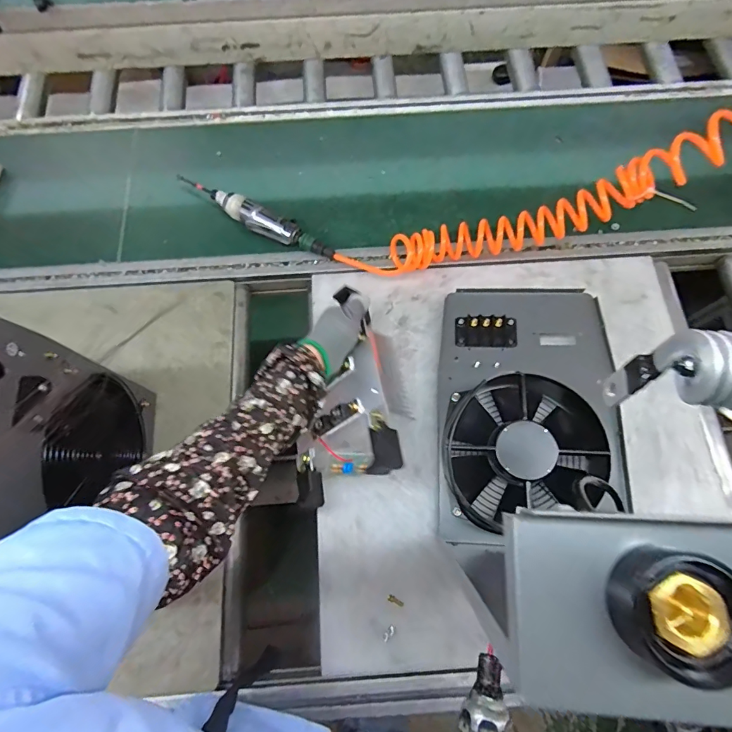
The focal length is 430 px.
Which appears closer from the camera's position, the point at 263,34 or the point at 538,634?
the point at 538,634

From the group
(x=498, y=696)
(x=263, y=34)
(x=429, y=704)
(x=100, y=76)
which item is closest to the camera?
(x=498, y=696)

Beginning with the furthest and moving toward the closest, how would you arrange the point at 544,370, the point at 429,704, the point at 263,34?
the point at 544,370
the point at 429,704
the point at 263,34

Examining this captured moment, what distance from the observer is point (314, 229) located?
0.763m

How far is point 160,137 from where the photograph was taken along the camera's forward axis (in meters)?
0.837

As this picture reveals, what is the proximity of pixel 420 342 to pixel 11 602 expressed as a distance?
577mm

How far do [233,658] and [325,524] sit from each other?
0.699ft

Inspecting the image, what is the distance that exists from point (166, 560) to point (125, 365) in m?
0.454

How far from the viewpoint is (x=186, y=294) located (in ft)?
2.393

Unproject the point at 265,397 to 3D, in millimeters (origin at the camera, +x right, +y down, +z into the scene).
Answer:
(-104, 32, 444)

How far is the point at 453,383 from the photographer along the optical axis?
0.658m

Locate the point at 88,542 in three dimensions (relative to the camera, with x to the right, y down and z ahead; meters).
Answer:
(-0.178, 0.113, 0.274)

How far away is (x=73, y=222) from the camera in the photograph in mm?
819

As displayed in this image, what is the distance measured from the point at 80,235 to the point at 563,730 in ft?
5.496

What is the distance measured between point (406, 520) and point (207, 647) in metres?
0.314

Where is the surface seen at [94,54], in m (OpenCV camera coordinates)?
(-0.263, -0.303, 0.414)

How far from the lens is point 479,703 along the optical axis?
0.334 meters

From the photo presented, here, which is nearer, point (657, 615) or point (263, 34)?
point (657, 615)

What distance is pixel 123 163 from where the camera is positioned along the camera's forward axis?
0.823m

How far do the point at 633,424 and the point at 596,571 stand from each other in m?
0.599

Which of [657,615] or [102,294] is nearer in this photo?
[657,615]

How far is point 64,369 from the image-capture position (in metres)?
0.461

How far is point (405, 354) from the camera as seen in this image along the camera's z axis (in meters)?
0.693
